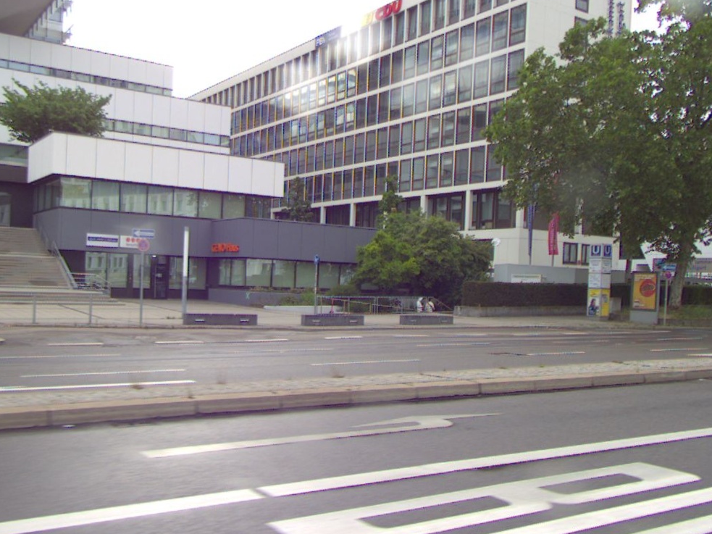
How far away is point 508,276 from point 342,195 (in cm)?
3485

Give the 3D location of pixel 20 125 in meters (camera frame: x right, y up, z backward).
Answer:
(-24.99, 10.22, -50.58)

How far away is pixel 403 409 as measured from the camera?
964 cm

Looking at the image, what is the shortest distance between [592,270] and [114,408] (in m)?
35.4

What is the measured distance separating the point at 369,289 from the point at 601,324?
18056 mm

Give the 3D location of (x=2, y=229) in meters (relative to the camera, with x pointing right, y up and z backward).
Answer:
(-21.94, 2.29, -41.77)

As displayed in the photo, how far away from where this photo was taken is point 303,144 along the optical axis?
262ft

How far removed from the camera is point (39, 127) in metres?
46.7

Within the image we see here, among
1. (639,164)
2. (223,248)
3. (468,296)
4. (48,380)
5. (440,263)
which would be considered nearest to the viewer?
(48,380)

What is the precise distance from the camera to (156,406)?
25.6ft

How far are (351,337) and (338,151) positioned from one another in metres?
54.4

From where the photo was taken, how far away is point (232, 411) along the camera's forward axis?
846 centimetres

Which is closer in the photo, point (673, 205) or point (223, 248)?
point (673, 205)

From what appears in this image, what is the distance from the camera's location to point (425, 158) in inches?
2563

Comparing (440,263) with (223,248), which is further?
(440,263)

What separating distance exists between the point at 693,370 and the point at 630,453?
816 centimetres

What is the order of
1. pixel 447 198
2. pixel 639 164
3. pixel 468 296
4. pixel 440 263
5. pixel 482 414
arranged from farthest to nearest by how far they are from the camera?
pixel 447 198 > pixel 440 263 > pixel 468 296 > pixel 639 164 > pixel 482 414

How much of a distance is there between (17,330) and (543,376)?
47.4ft

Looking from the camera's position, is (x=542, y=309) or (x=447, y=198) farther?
(x=447, y=198)

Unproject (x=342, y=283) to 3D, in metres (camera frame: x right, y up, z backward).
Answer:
(-0.90, -1.01, -44.57)

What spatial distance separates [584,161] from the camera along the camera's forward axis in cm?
3701

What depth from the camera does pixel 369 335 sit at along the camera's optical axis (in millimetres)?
22499

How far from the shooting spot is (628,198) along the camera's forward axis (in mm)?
39710
